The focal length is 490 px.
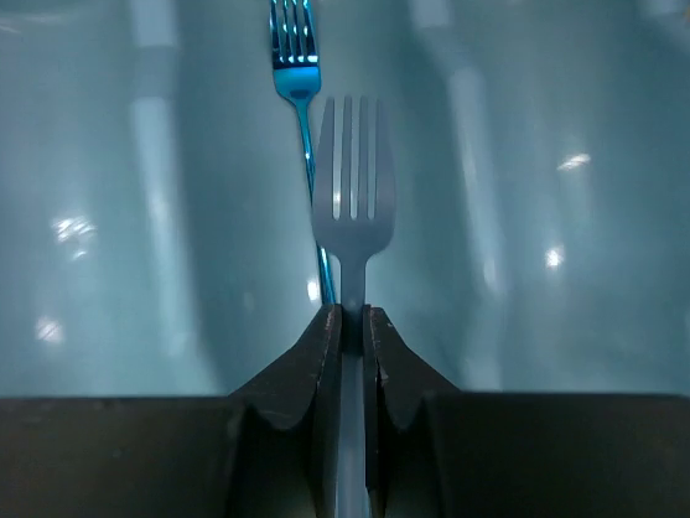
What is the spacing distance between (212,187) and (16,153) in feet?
0.299

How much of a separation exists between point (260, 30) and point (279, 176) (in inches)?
2.69

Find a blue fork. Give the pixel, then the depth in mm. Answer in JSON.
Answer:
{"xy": [296, 65], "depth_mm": 227}

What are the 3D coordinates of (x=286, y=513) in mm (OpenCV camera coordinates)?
(-8, 34, 66)

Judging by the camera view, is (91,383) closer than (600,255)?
Yes

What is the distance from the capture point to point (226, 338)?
20.0 cm

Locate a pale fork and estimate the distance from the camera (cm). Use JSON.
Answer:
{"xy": [353, 238], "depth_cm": 13.4}

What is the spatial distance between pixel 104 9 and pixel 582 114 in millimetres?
239

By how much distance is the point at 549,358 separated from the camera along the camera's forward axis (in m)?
0.259

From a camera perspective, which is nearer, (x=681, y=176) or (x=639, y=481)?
(x=639, y=481)

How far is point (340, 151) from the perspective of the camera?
13.6 centimetres

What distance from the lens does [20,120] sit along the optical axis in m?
0.215

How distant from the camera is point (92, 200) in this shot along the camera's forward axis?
0.717ft

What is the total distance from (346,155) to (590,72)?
0.614 ft

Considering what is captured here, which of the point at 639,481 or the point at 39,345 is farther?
the point at 39,345

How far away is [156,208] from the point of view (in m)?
0.165

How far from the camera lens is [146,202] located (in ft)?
0.542

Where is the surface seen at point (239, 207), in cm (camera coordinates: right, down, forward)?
(-4.9, -2.4, 22.9)

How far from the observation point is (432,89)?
20.3 centimetres
